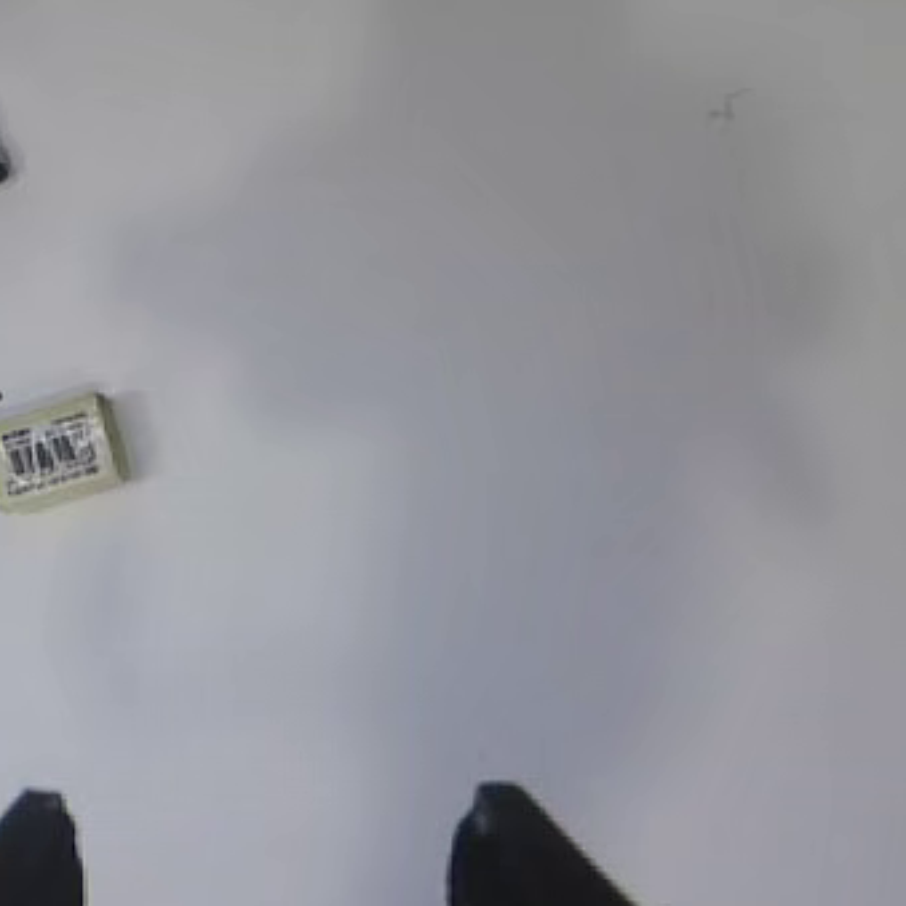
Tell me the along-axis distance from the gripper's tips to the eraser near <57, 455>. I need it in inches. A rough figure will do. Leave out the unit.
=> 8
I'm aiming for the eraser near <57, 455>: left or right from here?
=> left
